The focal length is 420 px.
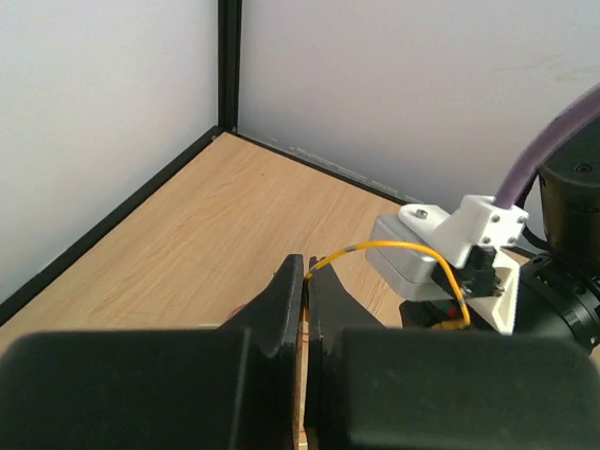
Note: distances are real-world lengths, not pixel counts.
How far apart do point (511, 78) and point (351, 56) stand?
236mm

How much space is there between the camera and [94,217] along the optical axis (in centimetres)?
59.9

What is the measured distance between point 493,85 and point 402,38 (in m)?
0.146

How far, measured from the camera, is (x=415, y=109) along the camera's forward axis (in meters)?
0.656

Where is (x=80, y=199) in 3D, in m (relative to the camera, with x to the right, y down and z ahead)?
(-0.297, -0.035, 0.561)

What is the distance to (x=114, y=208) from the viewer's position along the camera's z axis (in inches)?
24.88

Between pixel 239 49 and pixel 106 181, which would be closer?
pixel 106 181

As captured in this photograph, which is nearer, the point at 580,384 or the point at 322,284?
the point at 580,384

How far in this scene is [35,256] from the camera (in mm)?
529

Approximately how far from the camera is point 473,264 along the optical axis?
177mm

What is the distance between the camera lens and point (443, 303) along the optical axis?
209 mm

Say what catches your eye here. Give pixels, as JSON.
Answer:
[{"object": "yellow strand", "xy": [389, 245]}]

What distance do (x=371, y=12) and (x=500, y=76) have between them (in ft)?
0.669

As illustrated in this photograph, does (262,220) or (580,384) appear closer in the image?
(580,384)

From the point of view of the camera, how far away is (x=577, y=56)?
51.5 cm

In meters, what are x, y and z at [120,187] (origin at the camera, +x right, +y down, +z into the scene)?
(-0.271, -0.056, 0.625)

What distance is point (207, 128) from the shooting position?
31.20 inches

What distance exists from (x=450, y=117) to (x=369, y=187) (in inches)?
7.47
